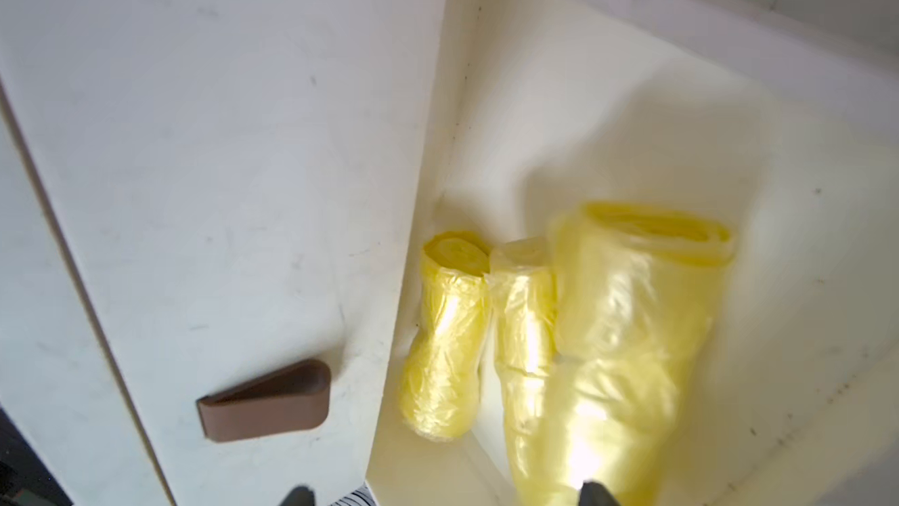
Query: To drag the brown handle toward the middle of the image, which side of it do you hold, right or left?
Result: Right
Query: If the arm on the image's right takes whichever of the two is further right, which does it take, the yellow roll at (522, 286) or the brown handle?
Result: The yellow roll
